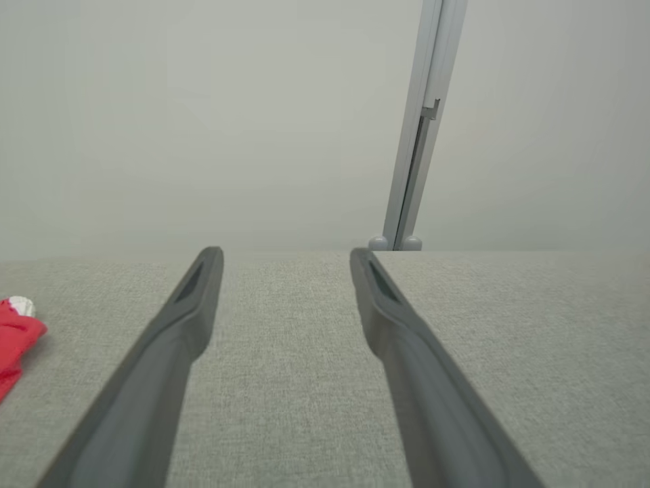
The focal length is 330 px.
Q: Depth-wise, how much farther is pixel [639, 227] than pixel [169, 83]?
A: About 27.0cm.
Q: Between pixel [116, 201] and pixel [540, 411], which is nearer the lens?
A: Pixel [540, 411].
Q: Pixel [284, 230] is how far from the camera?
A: About 64.1cm.
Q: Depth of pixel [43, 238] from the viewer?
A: About 57.7cm.
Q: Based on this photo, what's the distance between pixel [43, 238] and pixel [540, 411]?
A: About 76.9cm.
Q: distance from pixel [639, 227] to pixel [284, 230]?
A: About 78.3cm.
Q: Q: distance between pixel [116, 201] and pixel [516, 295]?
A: About 61.9cm.
